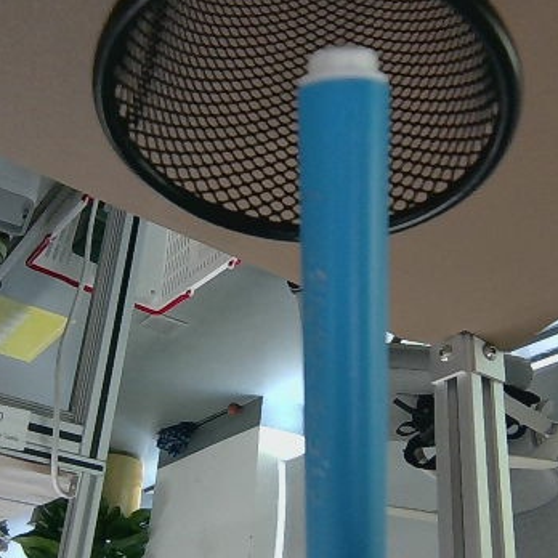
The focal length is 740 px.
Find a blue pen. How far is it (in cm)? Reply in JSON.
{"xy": [345, 347], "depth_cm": 10.4}
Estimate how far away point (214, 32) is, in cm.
20.9
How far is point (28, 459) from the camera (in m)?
0.903
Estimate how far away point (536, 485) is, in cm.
152.2
